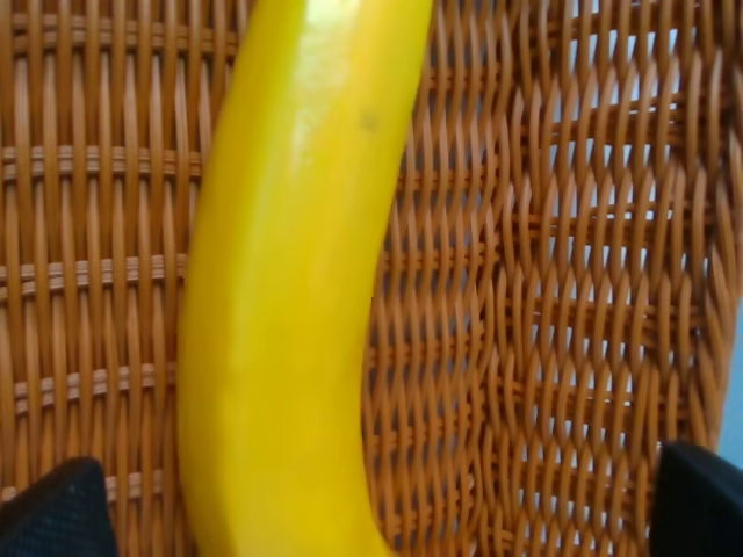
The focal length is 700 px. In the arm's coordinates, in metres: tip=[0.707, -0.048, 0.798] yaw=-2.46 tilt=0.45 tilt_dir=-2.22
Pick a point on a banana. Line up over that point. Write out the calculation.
Banana: pixel (283, 302)
Spot straight below the gripper: (339, 403)
Offset right in the image ~ -0.010 m
Offset up in the image ~ 0.022 m
Image right, in the arm's axes = (cos(yaw), sin(yaw)) = (cos(-2.46), sin(-2.46)) = (-0.777, -0.630)
Image up, in the arm's axes = (-sin(yaw), cos(yaw)) = (0.630, -0.777)
Move = offset right * image right + offset up * image up = -0.010 * (-0.777, -0.630) + 0.022 * (0.630, -0.777) = (0.022, -0.011) m
Goal = tip + move = (0.707, -0.048) + (0.022, -0.011) = (0.729, -0.059) m
Distance to move = sqrt(0.022**2 + (-0.011)**2) = 0.025 m
Lined up to begin with (within 0.02 m)? 0.025 >= 0.02, so no
